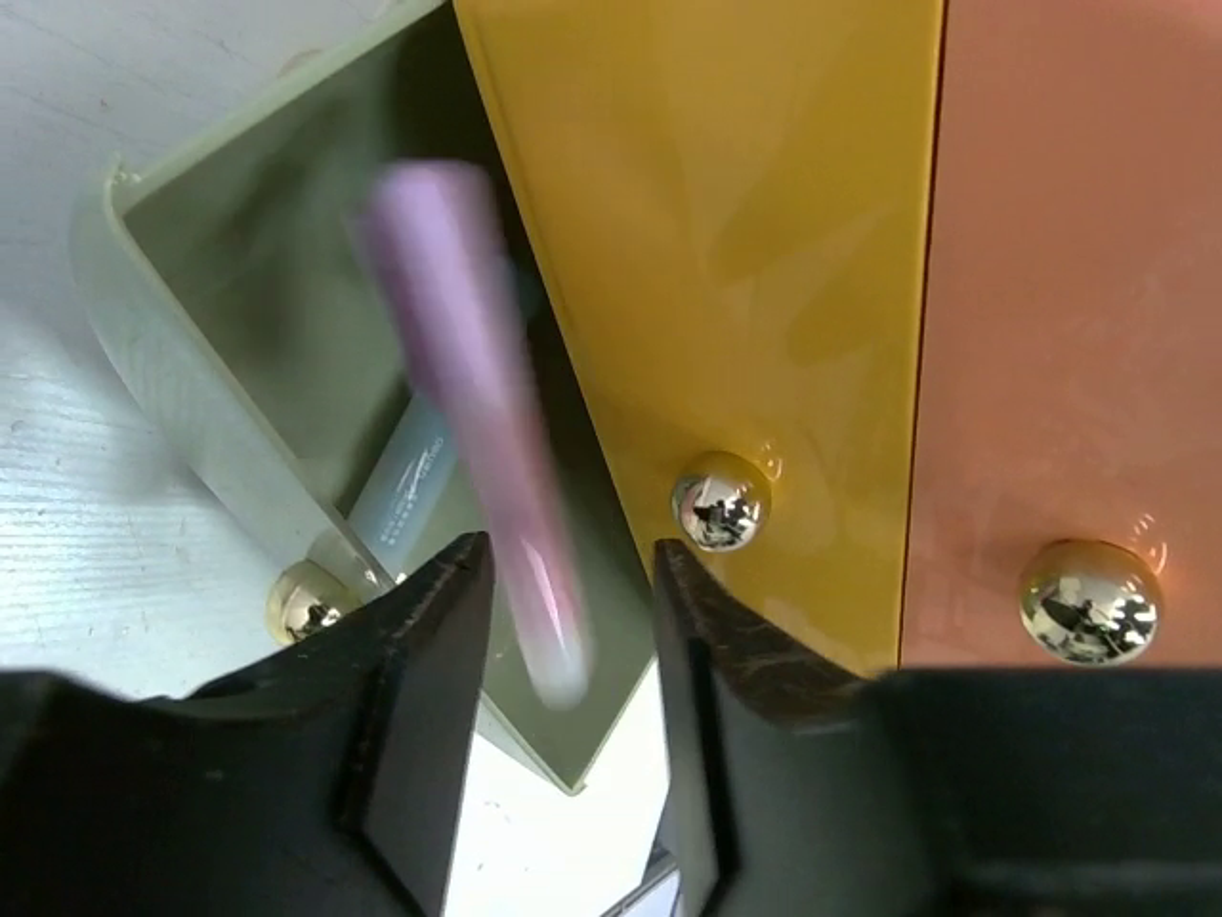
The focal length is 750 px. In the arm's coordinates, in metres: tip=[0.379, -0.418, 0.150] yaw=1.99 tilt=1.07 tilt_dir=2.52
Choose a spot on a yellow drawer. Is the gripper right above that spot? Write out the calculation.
Yellow drawer: at (726, 249)
Going straight down, the gripper lands at: (208, 426)
Error right in the picture: about 0.021 m
Error up in the picture: about 0.057 m
Picture right, in the arm's axes = (cos(yaw), sin(yaw)) = (cos(1.99), sin(1.99)) = (-0.407, 0.913)
Picture up, in the arm's axes = (-sin(yaw), cos(yaw)) = (-0.913, -0.407)
Move = error right * picture right + error up * picture up = 0.021 * (-0.407, 0.913) + 0.057 * (-0.913, -0.407) = (-0.061, -0.004) m
Target = tip + move = (0.379, -0.418) + (-0.061, -0.004) = (0.318, -0.422) m
Distance to move = sqrt((-0.061)^2 + (-0.004)^2) = 0.061 m
Lined up (within 0.02 m)? 0.061 >= 0.02, so no
